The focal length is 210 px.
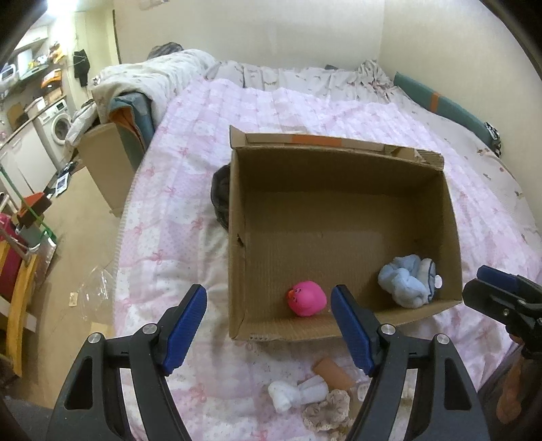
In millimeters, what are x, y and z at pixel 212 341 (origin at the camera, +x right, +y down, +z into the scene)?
(-66, 129, 213)

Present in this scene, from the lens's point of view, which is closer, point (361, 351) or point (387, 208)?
point (361, 351)

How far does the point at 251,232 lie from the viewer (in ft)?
0.939

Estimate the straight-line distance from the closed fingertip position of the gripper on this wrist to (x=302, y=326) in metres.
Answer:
0.101

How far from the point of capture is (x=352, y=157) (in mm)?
211

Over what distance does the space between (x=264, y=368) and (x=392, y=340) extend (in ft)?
0.614

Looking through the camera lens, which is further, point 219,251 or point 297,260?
point 219,251

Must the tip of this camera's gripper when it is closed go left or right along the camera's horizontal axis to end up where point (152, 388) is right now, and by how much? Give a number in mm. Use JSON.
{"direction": "left", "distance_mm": 36}

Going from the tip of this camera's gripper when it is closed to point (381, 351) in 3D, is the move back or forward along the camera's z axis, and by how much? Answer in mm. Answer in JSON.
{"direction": "back", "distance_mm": 71}

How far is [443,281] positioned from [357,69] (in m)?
1.793

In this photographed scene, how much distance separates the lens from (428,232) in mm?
251

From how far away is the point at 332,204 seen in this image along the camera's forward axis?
0.299 m

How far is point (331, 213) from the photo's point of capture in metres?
0.296

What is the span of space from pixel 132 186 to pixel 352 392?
54.7cm

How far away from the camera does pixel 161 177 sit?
1.217 feet

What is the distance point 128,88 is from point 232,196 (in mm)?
434

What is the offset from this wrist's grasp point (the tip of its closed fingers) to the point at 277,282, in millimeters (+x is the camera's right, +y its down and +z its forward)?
(11, 33, 136)

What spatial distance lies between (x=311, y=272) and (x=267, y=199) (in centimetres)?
12.0

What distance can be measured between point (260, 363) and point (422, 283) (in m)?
0.227

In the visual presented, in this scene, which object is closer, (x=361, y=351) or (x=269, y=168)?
(x=361, y=351)

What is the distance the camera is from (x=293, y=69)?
1.112 meters

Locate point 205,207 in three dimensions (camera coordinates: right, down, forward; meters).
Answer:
(-0.113, -0.042, 0.355)

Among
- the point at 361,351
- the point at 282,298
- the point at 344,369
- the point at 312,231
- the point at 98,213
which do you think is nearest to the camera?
the point at 361,351

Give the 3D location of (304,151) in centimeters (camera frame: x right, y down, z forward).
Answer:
(3.7, -8.3, 20.4)

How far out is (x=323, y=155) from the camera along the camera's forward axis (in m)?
0.211

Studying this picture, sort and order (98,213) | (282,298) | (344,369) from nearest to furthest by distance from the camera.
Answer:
(344,369)
(282,298)
(98,213)

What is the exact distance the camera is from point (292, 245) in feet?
0.927
